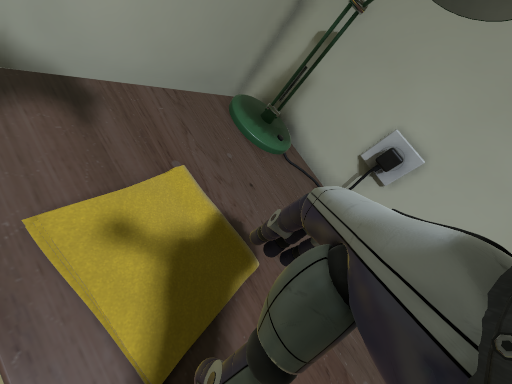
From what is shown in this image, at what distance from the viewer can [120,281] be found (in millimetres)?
204

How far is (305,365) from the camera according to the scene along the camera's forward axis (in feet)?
0.267

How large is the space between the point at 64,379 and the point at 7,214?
134mm

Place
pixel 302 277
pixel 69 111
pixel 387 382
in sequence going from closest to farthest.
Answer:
pixel 387 382
pixel 302 277
pixel 69 111

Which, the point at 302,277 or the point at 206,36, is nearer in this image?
the point at 302,277

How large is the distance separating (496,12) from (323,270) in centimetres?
30.3

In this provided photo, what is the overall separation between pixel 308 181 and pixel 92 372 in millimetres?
463

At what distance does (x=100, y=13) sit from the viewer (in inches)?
12.59

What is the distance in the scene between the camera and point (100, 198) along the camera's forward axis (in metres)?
0.230

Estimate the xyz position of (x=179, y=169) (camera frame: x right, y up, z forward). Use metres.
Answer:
(-0.100, 0.029, 0.302)

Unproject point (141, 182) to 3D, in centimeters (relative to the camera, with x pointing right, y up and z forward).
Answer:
(-13.3, 1.1, 26.9)

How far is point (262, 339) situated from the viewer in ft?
0.283

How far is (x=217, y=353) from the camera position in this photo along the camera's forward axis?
22.4 cm

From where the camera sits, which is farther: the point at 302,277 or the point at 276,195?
the point at 276,195

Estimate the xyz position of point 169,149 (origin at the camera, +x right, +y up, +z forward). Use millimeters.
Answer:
(-123, 61, 330)

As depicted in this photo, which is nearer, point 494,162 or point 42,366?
point 42,366

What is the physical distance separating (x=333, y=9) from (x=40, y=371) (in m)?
0.664

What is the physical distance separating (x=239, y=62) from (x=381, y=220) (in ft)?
1.932

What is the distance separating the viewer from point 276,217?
0.533 ft

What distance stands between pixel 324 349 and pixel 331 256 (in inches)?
1.22

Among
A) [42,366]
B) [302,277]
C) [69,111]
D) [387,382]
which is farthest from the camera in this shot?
[69,111]

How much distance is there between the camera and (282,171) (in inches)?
19.15

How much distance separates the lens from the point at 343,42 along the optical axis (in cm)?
47.9
